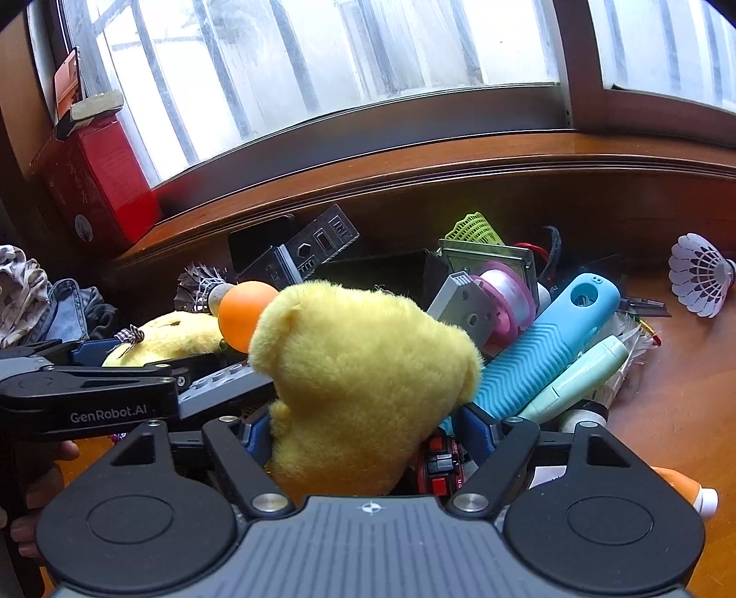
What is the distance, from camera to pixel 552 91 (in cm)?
27.6

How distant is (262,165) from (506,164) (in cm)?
29.9

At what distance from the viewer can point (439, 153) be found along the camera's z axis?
0.277m

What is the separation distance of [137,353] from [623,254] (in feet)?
1.260

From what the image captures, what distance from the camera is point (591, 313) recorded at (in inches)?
6.21

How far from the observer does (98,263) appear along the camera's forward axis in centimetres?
38.2

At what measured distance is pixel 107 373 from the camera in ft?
0.394

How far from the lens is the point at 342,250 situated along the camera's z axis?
0.882 feet

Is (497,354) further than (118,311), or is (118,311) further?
(118,311)

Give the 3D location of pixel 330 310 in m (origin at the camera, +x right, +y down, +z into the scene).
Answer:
(-0.015, -0.004, 0.116)

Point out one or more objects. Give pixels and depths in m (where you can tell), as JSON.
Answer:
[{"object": "white shuttlecock", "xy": [699, 276]}, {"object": "mint tube", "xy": [580, 377], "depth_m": 0.146}, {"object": "blue ribbed handle", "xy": [543, 350], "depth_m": 0.164}]

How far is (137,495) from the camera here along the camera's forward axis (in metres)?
0.049

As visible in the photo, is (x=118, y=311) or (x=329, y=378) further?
(x=118, y=311)

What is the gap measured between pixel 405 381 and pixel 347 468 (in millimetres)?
40

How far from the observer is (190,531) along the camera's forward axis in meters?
0.044

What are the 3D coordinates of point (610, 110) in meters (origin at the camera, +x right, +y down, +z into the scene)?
(0.251, -0.223, 0.244)

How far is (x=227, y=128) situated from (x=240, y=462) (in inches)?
21.97

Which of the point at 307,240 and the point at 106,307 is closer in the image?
the point at 307,240
